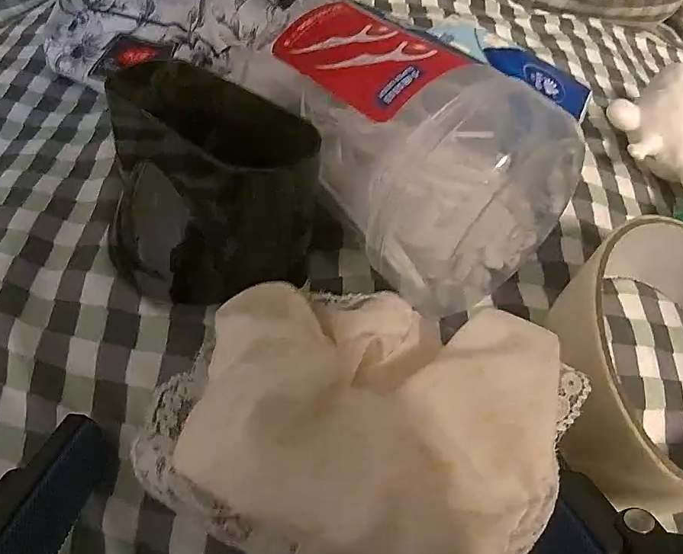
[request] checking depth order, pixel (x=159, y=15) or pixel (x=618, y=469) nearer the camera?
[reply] pixel (x=618, y=469)
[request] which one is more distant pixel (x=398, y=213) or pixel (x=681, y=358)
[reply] pixel (x=681, y=358)
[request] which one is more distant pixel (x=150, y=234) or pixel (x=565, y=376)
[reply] pixel (x=150, y=234)
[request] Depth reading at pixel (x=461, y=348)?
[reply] 0.085 m
